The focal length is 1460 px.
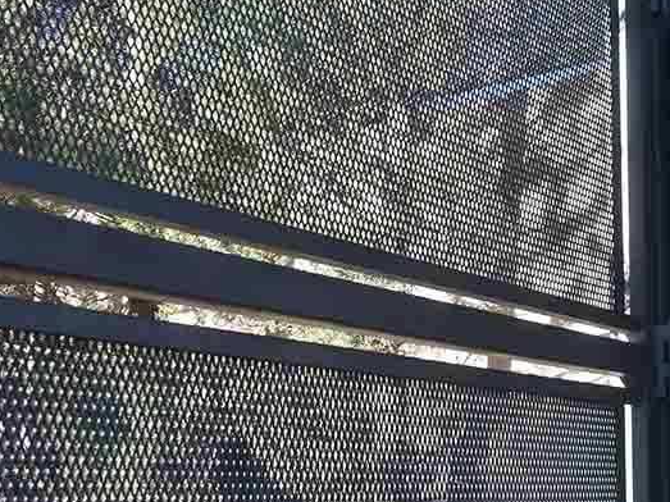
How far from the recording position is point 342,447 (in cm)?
195

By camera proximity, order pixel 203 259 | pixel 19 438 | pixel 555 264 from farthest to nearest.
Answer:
pixel 555 264, pixel 203 259, pixel 19 438

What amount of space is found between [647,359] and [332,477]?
3.78 ft

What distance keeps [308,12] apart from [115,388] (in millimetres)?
666

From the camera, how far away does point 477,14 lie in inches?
96.4

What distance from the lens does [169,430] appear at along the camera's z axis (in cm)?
165

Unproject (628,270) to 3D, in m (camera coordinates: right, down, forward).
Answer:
(0.59, 0.04, 2.90)

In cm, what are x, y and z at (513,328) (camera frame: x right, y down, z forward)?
(30, 13, 242)

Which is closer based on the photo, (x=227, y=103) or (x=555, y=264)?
(x=227, y=103)

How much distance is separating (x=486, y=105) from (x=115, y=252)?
97 centimetres

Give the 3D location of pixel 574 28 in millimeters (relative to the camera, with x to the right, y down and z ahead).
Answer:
(459, -425, 2800)

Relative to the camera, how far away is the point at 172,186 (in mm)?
1737

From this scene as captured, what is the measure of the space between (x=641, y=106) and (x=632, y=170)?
14cm

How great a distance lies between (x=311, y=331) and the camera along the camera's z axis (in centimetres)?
208

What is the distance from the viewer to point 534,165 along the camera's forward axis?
2.58 meters

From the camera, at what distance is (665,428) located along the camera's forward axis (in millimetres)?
2905

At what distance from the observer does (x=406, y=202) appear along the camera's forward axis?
218 centimetres

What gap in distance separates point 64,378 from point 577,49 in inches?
61.6

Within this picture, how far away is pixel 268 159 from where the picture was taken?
6.24 ft

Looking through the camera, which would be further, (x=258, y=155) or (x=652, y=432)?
(x=652, y=432)

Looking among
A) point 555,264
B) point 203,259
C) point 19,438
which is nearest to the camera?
point 19,438

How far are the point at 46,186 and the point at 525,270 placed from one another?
1142 mm

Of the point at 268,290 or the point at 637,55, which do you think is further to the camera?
the point at 637,55
